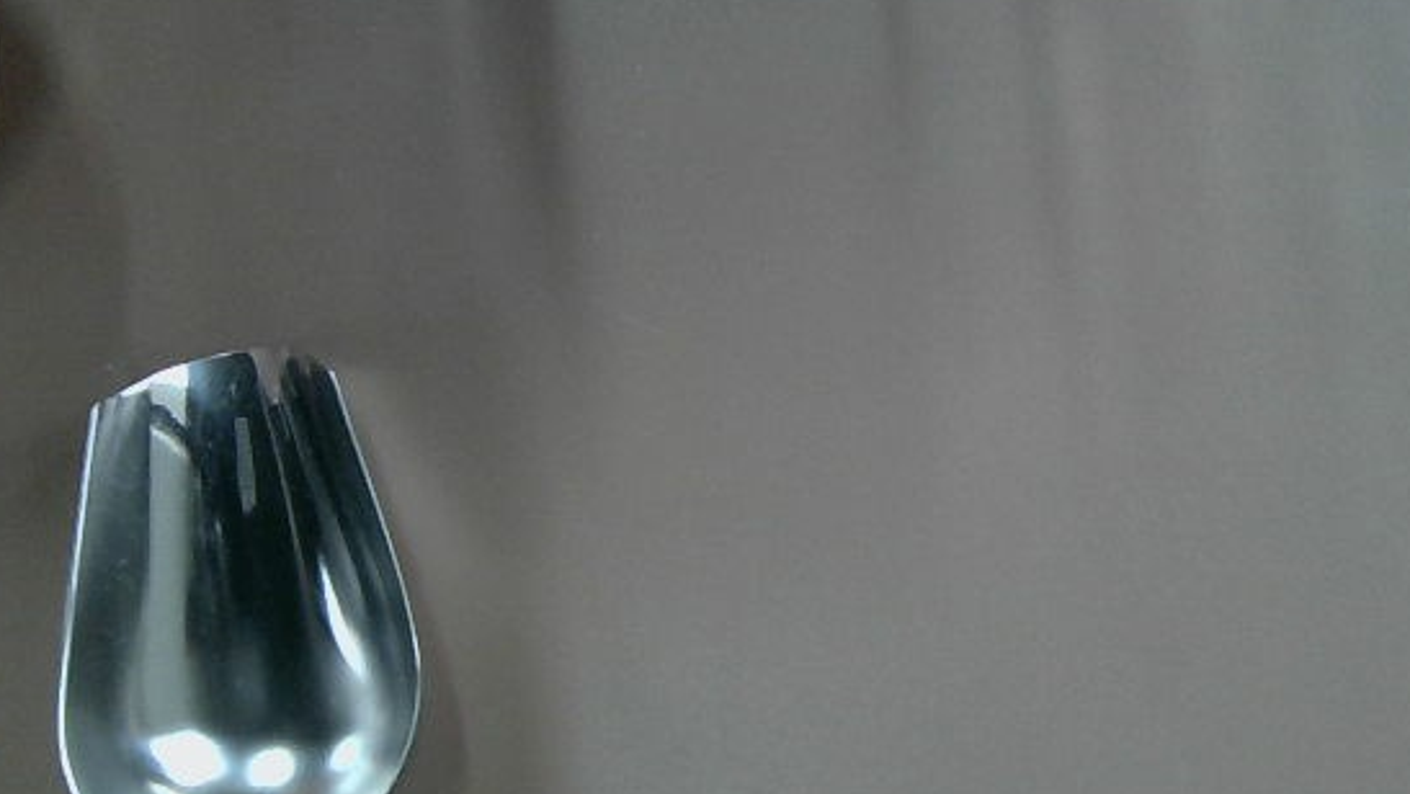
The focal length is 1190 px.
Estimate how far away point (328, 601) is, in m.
0.333
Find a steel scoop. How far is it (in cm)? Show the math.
Location: (241, 679)
Opposite edges: (62, 662), (418, 696)
Span in pixels = sqrt((418 - 62)^2 + (696 - 662)^2) = 358 px
Actual span ≈ 9.7 cm
Distance = focal length * actual span / span in pixels = 1190 * 9.7 / 358 = 32.2 cm
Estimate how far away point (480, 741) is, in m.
0.361
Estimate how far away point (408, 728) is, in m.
0.322
